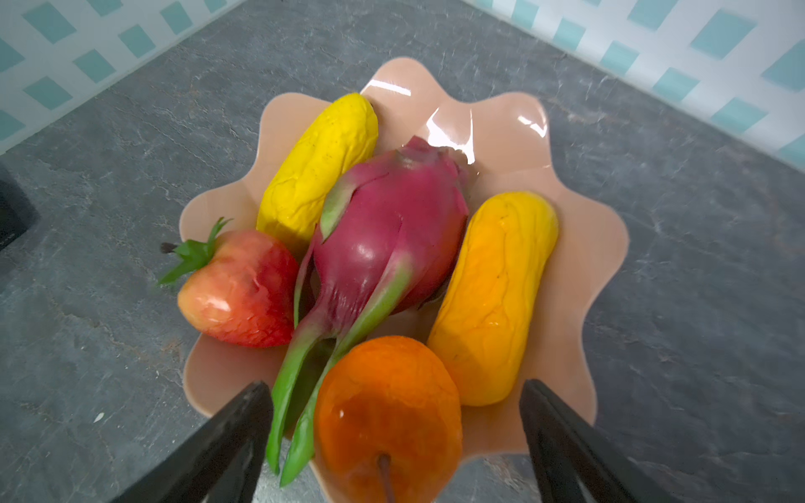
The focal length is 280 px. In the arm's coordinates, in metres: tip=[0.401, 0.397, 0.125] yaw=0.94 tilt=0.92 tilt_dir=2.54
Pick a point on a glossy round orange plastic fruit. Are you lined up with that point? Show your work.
Glossy round orange plastic fruit: at (387, 405)
Where the gripper would land if it went straight down: (393, 399)
Error right in the picture: about -0.002 m
Error up in the picture: about -0.003 m
Picture right, in the arm's axes = (cos(yaw), sin(yaw)) = (cos(0.94), sin(0.94)) = (0.590, 0.808)
Picture up, in the arm's axes = (-sin(yaw), cos(yaw)) = (-0.808, 0.590)
Move = error right * picture right + error up * picture up = -0.002 * (0.590, 0.808) + (-0.003) * (-0.808, 0.590) = (0.001, -0.003) m
Target = tip + move = (0.401, 0.397) + (0.001, -0.003) = (0.402, 0.394) m
Length of the move = sqrt(0.001^2 + (-0.003)^2) = 0.003 m
Lined up (within 0.02 m)? 0.003 < 0.02, so yes
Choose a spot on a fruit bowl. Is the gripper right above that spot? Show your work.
Fruit bowl: at (496, 130)
Where the gripper would land if it went straight down: (393, 399)
Error right in the picture: about 0.075 m
Error up in the picture: about 0.160 m
Picture right, in the arm's axes = (cos(yaw), sin(yaw)) = (cos(0.94), sin(0.94)) = (0.590, 0.808)
Picture up, in the arm's axes = (-sin(yaw), cos(yaw)) = (-0.808, 0.590)
Move = error right * picture right + error up * picture up = 0.075 * (0.590, 0.808) + 0.160 * (-0.808, 0.590) = (-0.085, 0.155) m
Target = tip + move = (0.401, 0.397) + (-0.085, 0.155) = (0.316, 0.552) m
Length of the move = sqrt((-0.085)^2 + 0.155^2) = 0.177 m
Lined up (within 0.02 m)? 0.177 >= 0.02, so no
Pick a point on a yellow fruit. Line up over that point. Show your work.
Yellow fruit: at (479, 334)
Where the gripper would land if it went straight down: (393, 399)
Error right in the picture: about 0.040 m
Error up in the picture: about 0.024 m
Picture right, in the arm's axes = (cos(yaw), sin(yaw)) = (cos(0.94), sin(0.94)) = (0.590, 0.808)
Picture up, in the arm's axes = (-sin(yaw), cos(yaw)) = (-0.808, 0.590)
Move = error right * picture right + error up * picture up = 0.040 * (0.590, 0.808) + 0.024 * (-0.808, 0.590) = (0.004, 0.046) m
Target = tip + move = (0.401, 0.397) + (0.004, 0.046) = (0.405, 0.443) m
Length of the move = sqrt(0.004^2 + 0.046^2) = 0.046 m
Lined up before moving (within 0.02 m)? 0.046 >= 0.02, so no
